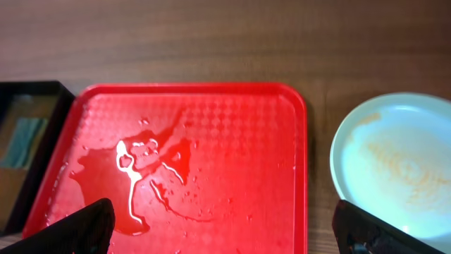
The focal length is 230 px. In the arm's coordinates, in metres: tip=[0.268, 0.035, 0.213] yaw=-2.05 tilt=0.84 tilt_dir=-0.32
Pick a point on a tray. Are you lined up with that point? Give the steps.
Tray: at (187, 150)
Spot straight below the gripper: (253, 218)
Offset right in the image ≈ -0.097 m
Offset up in the image ≈ 0.097 m
Image right, in the arm's axes = (cos(yaw), sin(yaw)) = (cos(-2.05), sin(-2.05)) = (-0.461, -0.887)
Image up, in the arm's axes = (-sin(yaw), cos(yaw)) = (0.887, -0.461)
Move = offset right * image right + offset up * image up = -0.097 * (-0.461, -0.887) + 0.097 * (0.887, -0.461) = (0.131, 0.041) m
New position = tip + move = (0.268, 0.035) + (0.131, 0.041) = (0.399, 0.076) m
Length of the move = sqrt(0.131^2 + 0.041^2) = 0.137 m
Lined up (within 0.02 m)? 0.137 >= 0.02, so no
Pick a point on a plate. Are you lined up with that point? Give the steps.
Plate: at (390, 151)
Spot straight below the gripper: (253, 218)
Offset right in the image ≈ 0.179 m
Offset up in the image ≈ 0.079 m
Image right, in the arm's axes = (cos(yaw), sin(yaw)) = (cos(-2.05), sin(-2.05)) = (-0.461, -0.887)
Image up, in the arm's axes = (-sin(yaw), cos(yaw)) = (0.887, -0.461)
Move = offset right * image right + offset up * image up = 0.179 * (-0.461, -0.887) + 0.079 * (0.887, -0.461) = (-0.012, -0.195) m
New position = tip + move = (0.268, 0.035) + (-0.012, -0.195) = (0.256, -0.160) m
Length of the move = sqrt((-0.012)^2 + (-0.195)^2) = 0.195 m
Lined up (within 0.02 m)? 0.195 >= 0.02, so no
